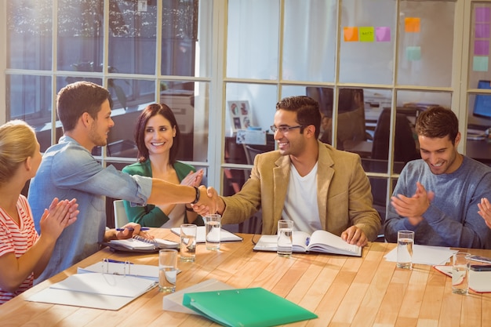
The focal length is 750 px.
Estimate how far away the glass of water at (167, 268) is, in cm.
243.6
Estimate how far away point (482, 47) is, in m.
4.148
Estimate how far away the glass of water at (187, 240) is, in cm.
288.1
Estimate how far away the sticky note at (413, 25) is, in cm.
418.8
